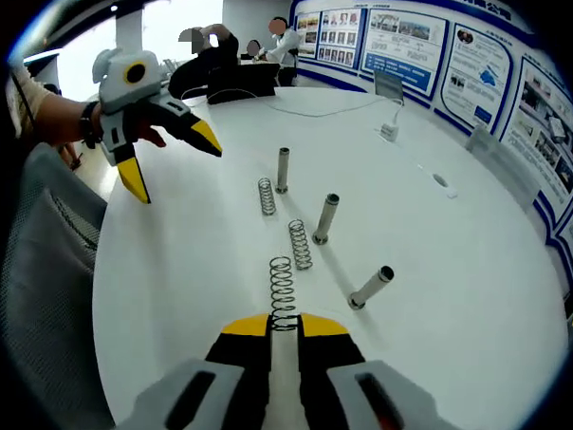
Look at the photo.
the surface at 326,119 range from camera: 460 mm
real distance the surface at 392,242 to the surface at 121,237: 324 mm
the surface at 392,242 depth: 209 mm
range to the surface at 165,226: 199 mm
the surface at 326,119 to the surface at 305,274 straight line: 420 mm
